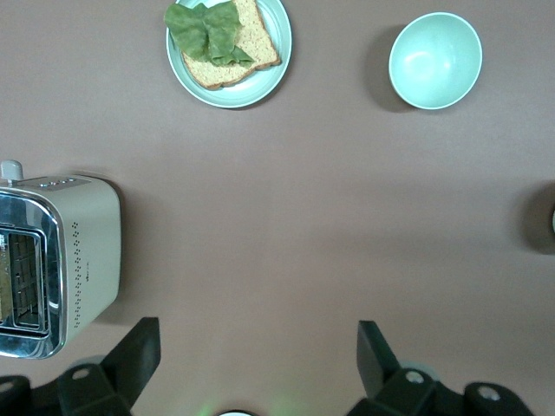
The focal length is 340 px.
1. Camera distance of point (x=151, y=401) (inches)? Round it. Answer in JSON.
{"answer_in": 28}
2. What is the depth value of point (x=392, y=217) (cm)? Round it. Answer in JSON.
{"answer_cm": 60}
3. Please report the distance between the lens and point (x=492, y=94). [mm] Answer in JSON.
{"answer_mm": 549}
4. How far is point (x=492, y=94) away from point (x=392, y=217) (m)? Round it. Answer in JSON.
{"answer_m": 0.26}
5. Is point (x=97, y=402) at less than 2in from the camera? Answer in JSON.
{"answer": false}
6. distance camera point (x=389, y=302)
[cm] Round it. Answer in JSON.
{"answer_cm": 63}
